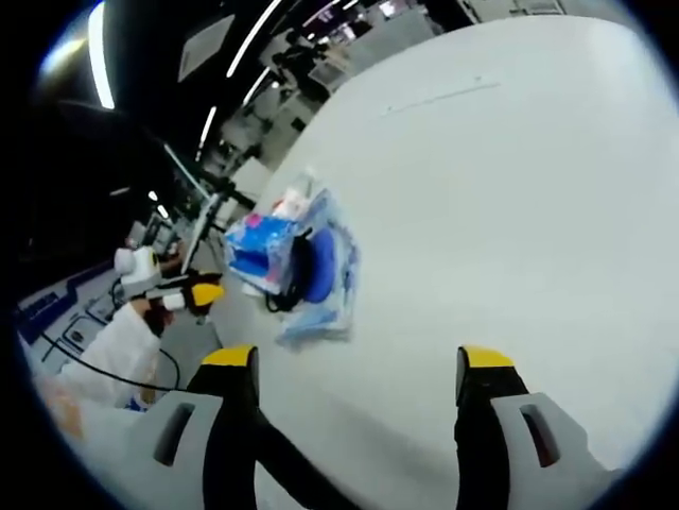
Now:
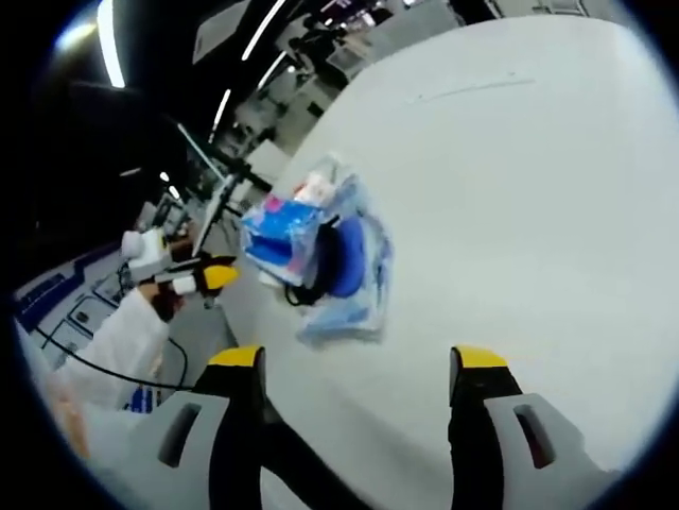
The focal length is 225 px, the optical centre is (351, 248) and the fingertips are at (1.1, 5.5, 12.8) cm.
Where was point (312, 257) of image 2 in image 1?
[287, 267]
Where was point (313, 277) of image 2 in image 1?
[288, 285]
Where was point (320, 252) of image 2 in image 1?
[295, 262]
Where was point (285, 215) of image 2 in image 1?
[264, 229]
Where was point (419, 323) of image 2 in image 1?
[383, 321]
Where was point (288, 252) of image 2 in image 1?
[265, 263]
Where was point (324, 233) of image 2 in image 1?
[298, 244]
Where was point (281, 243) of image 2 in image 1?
[260, 256]
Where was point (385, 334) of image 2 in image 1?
[353, 332]
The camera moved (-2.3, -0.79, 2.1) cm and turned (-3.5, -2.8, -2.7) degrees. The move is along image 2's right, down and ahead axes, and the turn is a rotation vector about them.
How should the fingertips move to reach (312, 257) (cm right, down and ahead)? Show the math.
In image 1: (287, 267)
Lens distortion: too large to triangulate
Depth ≈ 26.8 cm
Right of the camera ≈ -4.8 cm
Down from the camera ≈ 1.1 cm
From the fingertips = (right, down, depth) − fingertips = (-4.8, 1.1, 26.8) − (1.1, 5.5, 12.8) = (-5.9, -4.4, 14.0) cm
Would closing now pinch that exact spot? no
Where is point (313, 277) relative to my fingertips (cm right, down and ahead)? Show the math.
In image 1: (288, 285)
Lens distortion: too large to triangulate
Depth ≈ 27.3 cm
Right of the camera ≈ -4.7 cm
Down from the camera ≈ 3.7 cm
From the fingertips = (right, down, depth) − fingertips = (-4.7, 3.7, 27.3) − (1.1, 5.5, 12.8) = (-5.8, -1.8, 14.5) cm
Would closing now pinch that exact spot? no
